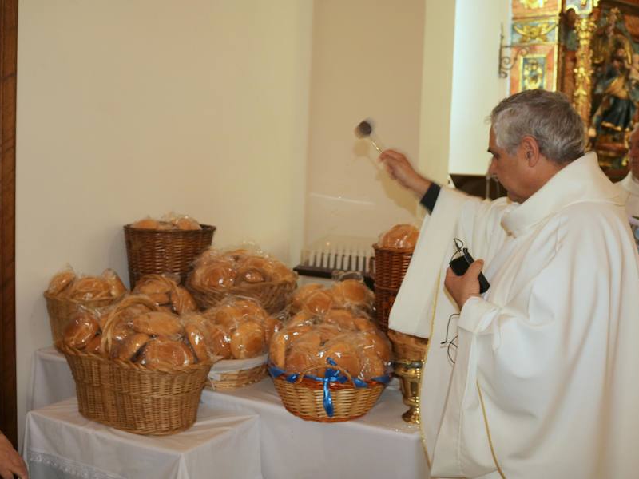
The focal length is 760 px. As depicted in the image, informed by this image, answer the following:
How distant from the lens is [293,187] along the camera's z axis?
575 cm

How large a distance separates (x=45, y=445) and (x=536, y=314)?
202cm

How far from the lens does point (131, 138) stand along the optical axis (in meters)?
4.18

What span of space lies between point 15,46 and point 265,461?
2137 mm

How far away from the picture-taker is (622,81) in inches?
409

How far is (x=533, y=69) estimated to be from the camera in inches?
367

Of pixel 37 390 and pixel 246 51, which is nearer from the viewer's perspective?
pixel 37 390

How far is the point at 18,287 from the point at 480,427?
2.29 m

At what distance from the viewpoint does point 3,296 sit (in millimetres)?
3458

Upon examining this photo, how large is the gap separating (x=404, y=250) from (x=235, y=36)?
235 centimetres

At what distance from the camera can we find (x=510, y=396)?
7.43ft

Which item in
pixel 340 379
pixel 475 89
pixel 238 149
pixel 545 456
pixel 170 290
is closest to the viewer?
pixel 545 456

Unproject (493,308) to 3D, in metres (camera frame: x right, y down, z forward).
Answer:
(0.52, 0.21, 2.29)

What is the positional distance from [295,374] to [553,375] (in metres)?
1.05

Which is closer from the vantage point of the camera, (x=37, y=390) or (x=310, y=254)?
(x=37, y=390)

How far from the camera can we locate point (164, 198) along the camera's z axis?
4.44 m

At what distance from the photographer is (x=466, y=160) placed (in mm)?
8716

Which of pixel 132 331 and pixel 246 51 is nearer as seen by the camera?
pixel 132 331

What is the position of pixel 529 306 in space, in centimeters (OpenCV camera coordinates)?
(61, 19, 222)

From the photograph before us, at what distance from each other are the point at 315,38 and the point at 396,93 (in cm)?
80

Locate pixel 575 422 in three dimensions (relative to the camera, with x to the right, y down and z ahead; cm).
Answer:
(75, 53, 222)

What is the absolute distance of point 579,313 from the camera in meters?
2.18

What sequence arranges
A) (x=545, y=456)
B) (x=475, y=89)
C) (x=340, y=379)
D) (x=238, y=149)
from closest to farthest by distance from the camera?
1. (x=545, y=456)
2. (x=340, y=379)
3. (x=238, y=149)
4. (x=475, y=89)
